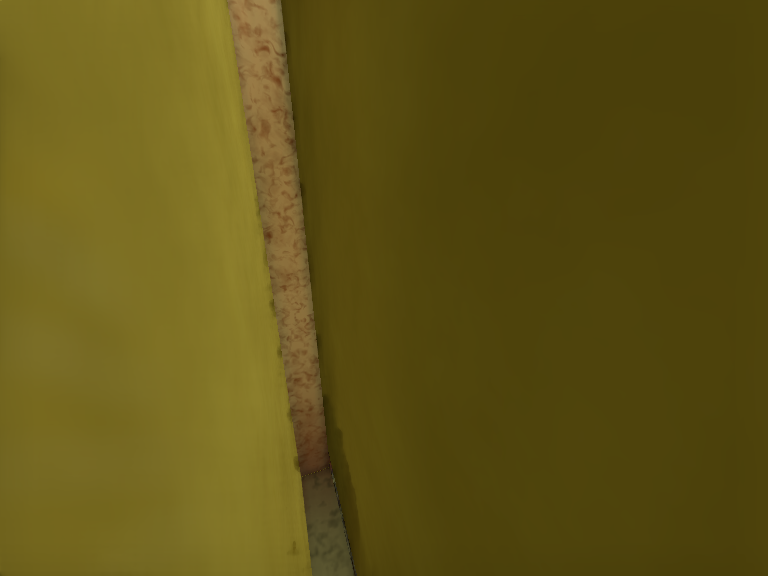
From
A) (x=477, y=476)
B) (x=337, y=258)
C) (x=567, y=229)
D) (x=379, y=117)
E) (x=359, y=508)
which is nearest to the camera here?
(x=567, y=229)

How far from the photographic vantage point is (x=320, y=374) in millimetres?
1038

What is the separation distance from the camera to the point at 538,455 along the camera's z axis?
0.117 m

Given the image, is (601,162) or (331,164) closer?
(601,162)

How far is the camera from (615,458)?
88 mm

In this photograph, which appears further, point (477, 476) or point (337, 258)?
point (337, 258)

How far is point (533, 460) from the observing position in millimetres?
120

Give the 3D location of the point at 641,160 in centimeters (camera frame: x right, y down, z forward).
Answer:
(6.6, -3.3, 7.2)

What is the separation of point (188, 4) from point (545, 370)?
27.7cm

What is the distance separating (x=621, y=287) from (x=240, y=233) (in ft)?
0.923

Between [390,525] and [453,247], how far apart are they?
0.392 metres

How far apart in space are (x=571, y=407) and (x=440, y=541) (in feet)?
0.660

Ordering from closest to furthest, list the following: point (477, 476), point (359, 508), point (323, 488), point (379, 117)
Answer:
point (477, 476) < point (379, 117) < point (359, 508) < point (323, 488)

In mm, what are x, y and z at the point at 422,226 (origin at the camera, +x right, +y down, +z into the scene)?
(25, -40, 183)

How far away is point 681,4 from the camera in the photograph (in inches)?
2.45

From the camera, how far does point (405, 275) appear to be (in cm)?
21.8

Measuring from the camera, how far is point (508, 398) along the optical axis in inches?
5.11

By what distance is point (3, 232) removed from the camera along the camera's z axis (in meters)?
0.033

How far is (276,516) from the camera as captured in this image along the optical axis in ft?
0.780

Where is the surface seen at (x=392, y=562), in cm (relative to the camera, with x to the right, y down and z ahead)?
(1.2, 37.1, 38.2)

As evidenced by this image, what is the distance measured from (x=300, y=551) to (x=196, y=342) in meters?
0.579

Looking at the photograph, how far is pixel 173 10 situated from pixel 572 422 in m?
0.243

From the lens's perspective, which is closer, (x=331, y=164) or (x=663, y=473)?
(x=663, y=473)
